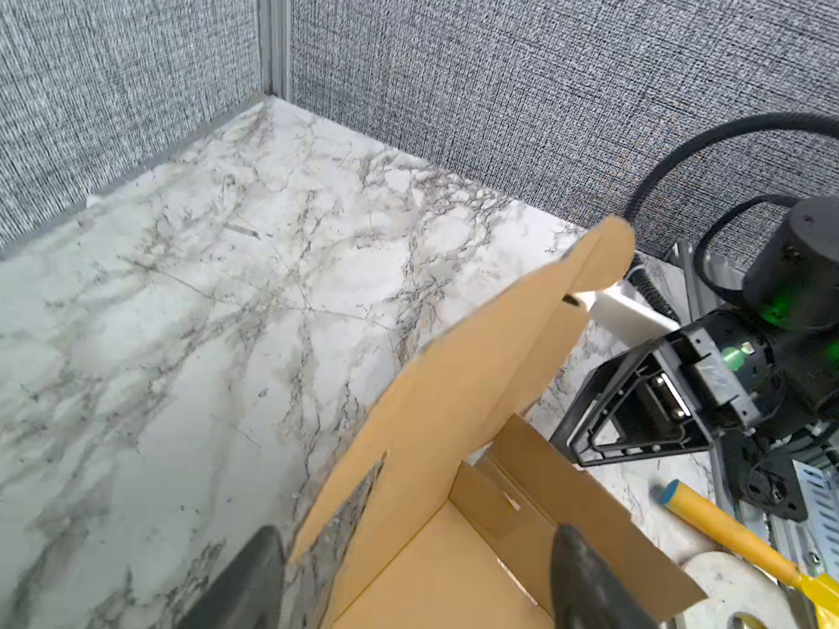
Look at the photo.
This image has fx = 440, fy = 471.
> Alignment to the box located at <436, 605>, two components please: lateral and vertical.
Right: 1.8 cm; down: 21.5 cm
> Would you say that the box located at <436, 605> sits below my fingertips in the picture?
Yes
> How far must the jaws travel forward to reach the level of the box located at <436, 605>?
11.5 cm
